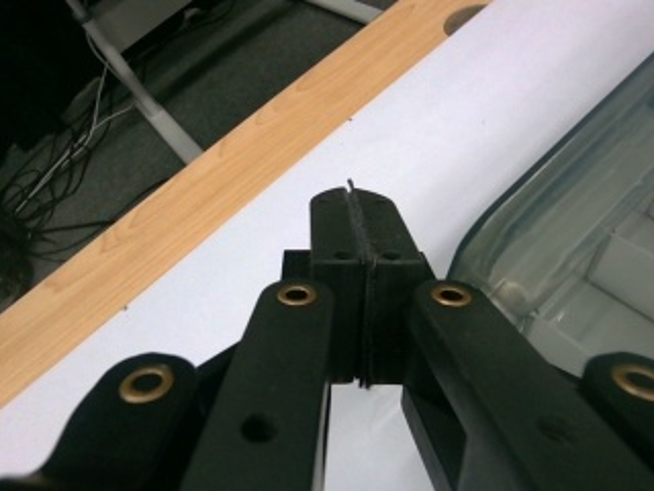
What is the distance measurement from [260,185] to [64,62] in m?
1.768

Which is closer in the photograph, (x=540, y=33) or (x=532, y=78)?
(x=532, y=78)

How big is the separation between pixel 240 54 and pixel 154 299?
156.9 cm

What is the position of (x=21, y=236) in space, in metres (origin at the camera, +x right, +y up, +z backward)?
(-0.899, 0.027, -1.279)

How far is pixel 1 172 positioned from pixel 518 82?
1922 millimetres

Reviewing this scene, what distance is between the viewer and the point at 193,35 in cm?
181.4

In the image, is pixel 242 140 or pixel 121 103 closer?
pixel 242 140

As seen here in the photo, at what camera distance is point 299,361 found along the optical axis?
0.063 meters

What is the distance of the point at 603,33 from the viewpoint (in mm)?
301

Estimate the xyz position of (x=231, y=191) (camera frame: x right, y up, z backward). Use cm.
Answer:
(-7.4, 4.2, -34.2)

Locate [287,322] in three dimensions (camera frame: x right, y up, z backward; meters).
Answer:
(-0.006, -0.012, -0.071)

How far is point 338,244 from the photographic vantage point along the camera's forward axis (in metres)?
0.093

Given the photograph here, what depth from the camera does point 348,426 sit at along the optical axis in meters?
0.210

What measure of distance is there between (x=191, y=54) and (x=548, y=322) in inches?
72.47

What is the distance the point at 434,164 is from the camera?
0.280 metres

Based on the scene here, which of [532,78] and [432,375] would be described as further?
[532,78]

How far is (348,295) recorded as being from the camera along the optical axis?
0.290 feet

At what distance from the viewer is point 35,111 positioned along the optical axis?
1639 millimetres

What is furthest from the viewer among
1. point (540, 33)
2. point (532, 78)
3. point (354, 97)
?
point (354, 97)

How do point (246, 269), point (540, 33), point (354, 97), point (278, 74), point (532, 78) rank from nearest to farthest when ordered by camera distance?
1. point (246, 269)
2. point (532, 78)
3. point (540, 33)
4. point (354, 97)
5. point (278, 74)

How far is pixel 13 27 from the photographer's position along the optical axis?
1.482 meters

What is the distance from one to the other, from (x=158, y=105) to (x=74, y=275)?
1358 mm

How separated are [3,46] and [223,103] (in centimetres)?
78.0
